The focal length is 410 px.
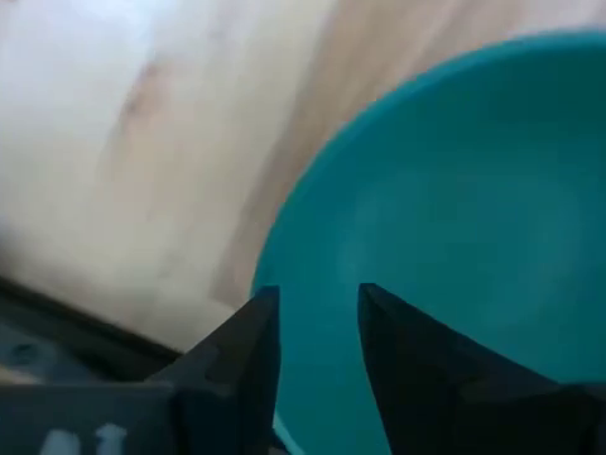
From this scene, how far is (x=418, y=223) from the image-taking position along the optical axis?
6.17 inches

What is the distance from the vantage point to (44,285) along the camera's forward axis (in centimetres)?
16.2

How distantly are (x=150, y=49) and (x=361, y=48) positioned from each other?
0.077 m

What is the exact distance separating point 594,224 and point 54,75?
19.7 centimetres

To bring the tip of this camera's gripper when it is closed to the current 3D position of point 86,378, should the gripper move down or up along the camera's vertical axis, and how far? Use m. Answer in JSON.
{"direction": "down", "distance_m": 0.038}

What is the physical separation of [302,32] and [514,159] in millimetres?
86

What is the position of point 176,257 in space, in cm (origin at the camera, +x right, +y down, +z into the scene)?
(-5.3, 1.2, 16.7)

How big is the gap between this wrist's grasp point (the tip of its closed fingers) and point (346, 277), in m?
0.051

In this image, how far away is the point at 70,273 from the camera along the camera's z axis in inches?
6.37

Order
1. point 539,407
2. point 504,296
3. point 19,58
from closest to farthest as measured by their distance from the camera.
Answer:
point 539,407 → point 19,58 → point 504,296

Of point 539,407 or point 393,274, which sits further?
point 393,274

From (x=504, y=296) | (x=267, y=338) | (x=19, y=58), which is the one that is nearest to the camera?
(x=267, y=338)

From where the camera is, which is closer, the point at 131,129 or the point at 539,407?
the point at 539,407

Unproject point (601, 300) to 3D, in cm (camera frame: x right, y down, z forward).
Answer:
(11.0, 2.7, 15.6)

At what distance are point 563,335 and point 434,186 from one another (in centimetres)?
8.1

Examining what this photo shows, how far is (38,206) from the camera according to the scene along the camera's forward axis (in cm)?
15.2

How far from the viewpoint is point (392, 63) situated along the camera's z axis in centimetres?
15.7

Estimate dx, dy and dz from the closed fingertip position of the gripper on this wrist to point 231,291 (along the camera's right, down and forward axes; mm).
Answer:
(-35, 8, 67)

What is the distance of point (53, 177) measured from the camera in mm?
149

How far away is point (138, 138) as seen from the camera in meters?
0.150

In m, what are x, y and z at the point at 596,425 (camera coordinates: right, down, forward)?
(0.026, 0.017, 0.037)

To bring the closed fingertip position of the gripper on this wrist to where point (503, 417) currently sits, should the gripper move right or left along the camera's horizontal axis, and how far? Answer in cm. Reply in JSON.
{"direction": "right", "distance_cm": 2.0}

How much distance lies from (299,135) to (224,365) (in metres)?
0.113

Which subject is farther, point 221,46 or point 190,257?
point 190,257

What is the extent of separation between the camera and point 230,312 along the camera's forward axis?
0.590 ft

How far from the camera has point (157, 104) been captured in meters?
0.148

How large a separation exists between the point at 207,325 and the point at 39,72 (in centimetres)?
11.8
